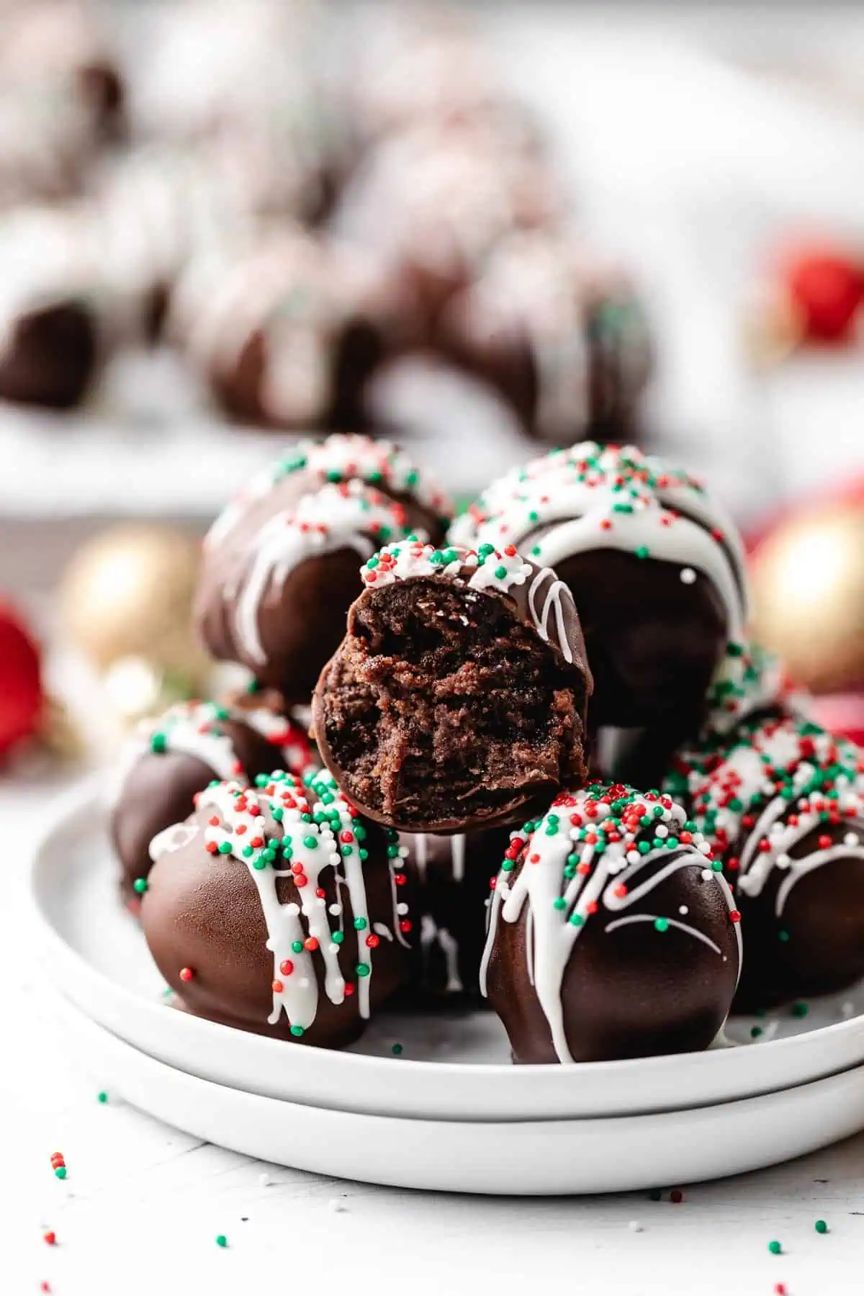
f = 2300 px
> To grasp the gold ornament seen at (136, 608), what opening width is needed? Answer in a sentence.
The gold ornament seen at (136, 608) has a width of 3 cm.
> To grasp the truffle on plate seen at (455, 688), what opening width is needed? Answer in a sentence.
The truffle on plate seen at (455, 688) has a width of 3 cm.
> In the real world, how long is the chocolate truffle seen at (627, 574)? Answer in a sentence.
The estimated length of the chocolate truffle seen at (627, 574) is 4 cm.
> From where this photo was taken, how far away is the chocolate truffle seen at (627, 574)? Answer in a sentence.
In camera coordinates, the chocolate truffle seen at (627, 574) has a depth of 29 cm.
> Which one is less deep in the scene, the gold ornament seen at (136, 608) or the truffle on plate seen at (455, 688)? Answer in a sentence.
Between the gold ornament seen at (136, 608) and the truffle on plate seen at (455, 688), the one that comes first in depth is the truffle on plate.
